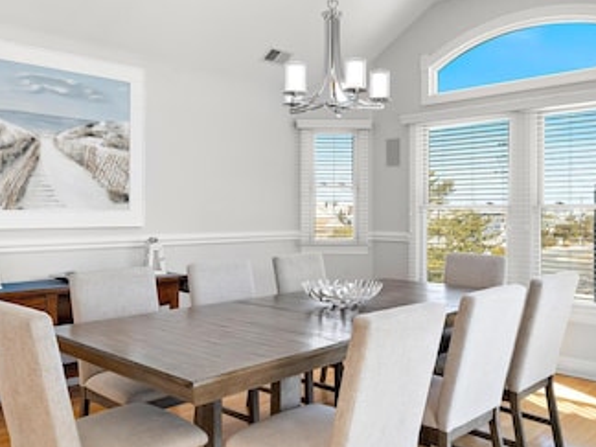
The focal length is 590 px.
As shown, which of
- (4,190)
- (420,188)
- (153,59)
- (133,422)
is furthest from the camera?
(420,188)

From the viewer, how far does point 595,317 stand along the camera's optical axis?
4.52m

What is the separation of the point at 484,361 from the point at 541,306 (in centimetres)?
58

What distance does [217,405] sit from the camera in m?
2.69

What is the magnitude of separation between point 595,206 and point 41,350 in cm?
417

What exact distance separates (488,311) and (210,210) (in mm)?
3326

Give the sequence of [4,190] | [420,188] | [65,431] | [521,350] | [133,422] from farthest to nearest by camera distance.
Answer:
[420,188]
[4,190]
[521,350]
[133,422]
[65,431]

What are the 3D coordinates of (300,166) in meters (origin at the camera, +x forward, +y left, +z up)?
(5.93, -0.03, 0.58)

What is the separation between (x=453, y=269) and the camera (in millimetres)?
4222

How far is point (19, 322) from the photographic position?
1850mm

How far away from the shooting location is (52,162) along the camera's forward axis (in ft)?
13.8

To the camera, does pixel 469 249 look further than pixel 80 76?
Yes

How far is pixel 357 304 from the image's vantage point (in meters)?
3.11

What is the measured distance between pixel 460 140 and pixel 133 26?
2990 mm

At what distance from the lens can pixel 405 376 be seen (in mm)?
2009

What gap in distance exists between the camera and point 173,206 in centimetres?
500

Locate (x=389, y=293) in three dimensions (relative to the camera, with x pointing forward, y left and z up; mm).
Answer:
(3604, -556, -424)

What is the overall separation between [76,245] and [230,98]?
6.28 ft

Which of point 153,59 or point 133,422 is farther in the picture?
point 153,59

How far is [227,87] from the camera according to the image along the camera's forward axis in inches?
209

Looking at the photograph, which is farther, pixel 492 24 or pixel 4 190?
pixel 492 24

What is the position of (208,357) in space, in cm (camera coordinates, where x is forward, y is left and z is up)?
(216, 32, -49)

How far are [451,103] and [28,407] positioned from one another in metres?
4.43
